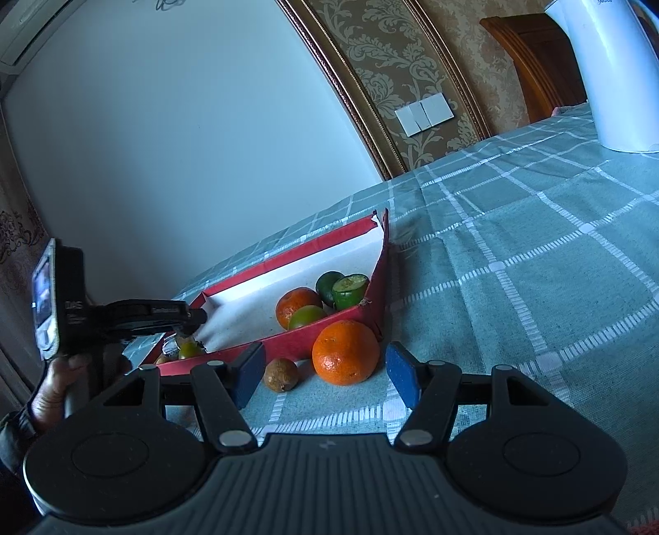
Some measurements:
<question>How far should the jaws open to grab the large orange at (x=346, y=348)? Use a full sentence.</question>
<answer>The large orange at (x=346, y=348) is roughly 0.043 m across.</answer>
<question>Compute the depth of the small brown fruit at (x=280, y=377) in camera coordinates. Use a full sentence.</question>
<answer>The camera sees the small brown fruit at (x=280, y=377) at a depth of 0.217 m.</answer>
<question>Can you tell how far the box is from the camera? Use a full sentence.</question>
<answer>The camera depth at the box is 0.440 m.</answer>
